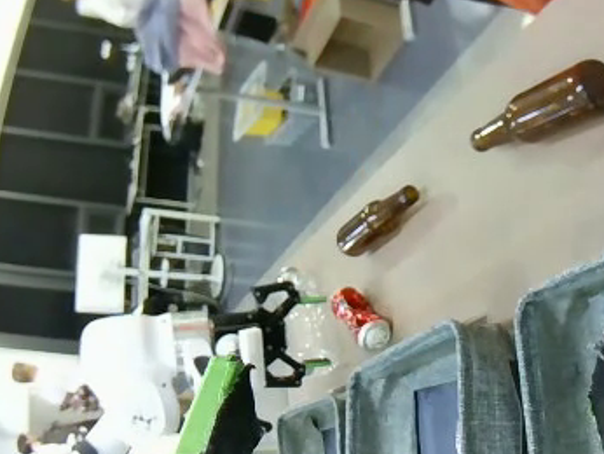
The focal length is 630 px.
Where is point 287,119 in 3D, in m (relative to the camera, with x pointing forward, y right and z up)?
(4.076, -0.104, 0.690)

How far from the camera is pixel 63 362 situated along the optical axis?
4661mm

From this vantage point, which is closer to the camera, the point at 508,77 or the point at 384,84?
the point at 508,77

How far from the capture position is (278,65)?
3710 mm

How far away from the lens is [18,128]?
18.510 ft

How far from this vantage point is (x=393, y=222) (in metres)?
0.899

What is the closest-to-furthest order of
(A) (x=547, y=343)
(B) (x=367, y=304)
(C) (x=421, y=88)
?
(A) (x=547, y=343) < (B) (x=367, y=304) < (C) (x=421, y=88)

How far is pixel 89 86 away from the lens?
608.4 cm

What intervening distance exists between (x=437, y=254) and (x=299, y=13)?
107.16 inches

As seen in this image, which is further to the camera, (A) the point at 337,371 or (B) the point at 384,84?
(B) the point at 384,84

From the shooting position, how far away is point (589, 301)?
20.37 inches

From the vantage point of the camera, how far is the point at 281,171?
13.434 feet

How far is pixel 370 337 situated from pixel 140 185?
4772 mm

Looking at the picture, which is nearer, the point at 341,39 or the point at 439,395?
the point at 439,395

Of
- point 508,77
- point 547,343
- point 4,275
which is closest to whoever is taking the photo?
point 547,343

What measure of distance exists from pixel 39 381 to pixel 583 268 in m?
4.665

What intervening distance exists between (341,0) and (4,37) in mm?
4253

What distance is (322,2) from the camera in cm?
277.7

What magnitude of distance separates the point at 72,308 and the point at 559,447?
5.275 m

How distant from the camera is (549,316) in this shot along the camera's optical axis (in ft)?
1.690

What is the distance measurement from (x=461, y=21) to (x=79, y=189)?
171.69 inches

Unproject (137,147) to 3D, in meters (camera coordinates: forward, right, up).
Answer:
(5.520, -1.478, 0.692)

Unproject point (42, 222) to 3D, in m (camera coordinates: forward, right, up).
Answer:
(5.459, -2.358, 0.032)
